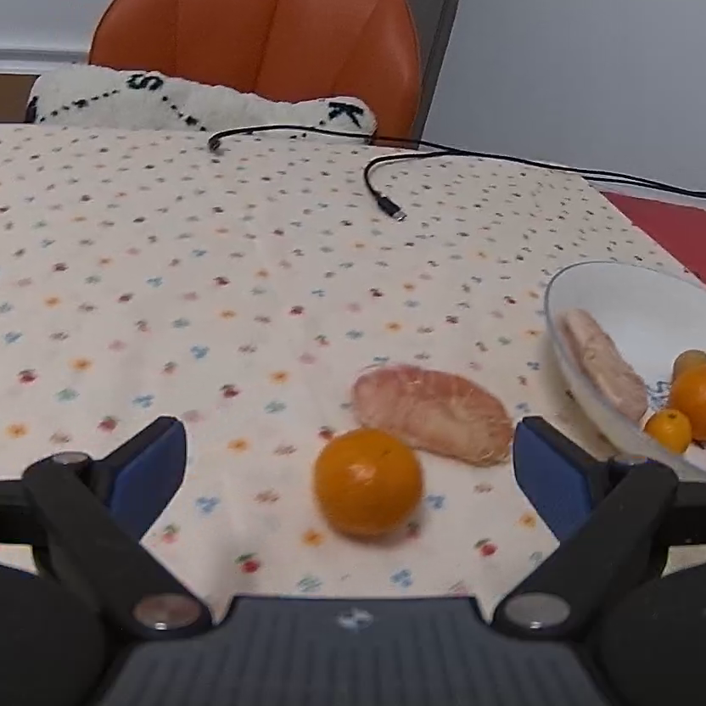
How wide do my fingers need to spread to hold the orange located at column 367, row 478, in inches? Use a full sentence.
The breadth of the orange located at column 367, row 478 is about 1.5 inches.
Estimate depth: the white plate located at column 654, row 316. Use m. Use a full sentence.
The distance between the lens and the white plate located at column 654, row 316 is 0.375 meters.
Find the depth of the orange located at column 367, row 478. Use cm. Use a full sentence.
The distance from the camera to the orange located at column 367, row 478 is 20.2 centimeters.
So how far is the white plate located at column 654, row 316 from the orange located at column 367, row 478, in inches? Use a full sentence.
From the white plate located at column 654, row 316 to the orange located at column 367, row 478 it is 10.3 inches.
